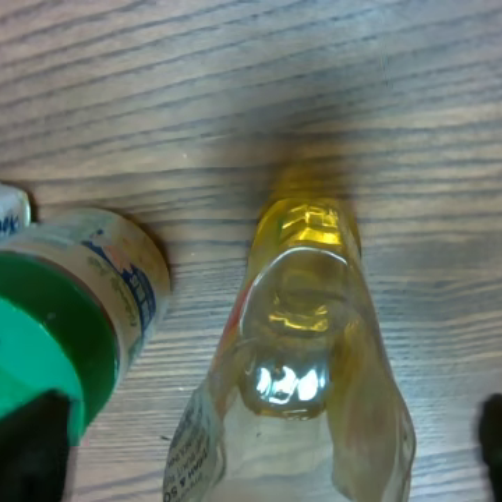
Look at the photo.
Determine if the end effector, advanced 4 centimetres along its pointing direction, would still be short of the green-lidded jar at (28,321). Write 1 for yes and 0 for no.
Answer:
0
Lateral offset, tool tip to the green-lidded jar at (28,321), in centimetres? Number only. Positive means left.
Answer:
6.9
